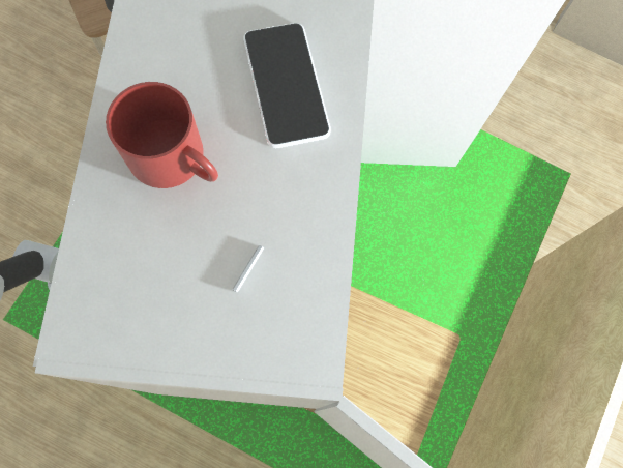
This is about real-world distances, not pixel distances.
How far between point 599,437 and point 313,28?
2.634ft

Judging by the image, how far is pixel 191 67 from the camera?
77.3 centimetres

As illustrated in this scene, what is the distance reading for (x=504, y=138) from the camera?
2492 mm

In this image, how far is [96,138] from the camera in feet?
2.44

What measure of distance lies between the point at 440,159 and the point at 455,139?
112 millimetres

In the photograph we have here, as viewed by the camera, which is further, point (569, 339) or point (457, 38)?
point (569, 339)

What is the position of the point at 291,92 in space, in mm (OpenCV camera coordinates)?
(-23, -165, 759)

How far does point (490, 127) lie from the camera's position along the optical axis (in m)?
2.50

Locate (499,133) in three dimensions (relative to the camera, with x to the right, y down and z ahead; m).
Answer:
(0.728, -0.391, 2.497)

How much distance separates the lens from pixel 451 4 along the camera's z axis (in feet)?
2.85

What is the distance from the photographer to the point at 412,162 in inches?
55.85

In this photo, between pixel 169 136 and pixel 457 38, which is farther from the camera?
pixel 457 38

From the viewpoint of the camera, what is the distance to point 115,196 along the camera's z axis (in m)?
0.73

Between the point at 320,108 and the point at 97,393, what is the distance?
174.3 centimetres

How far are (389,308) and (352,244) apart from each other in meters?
0.65

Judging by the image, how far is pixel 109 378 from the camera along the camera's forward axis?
676 mm
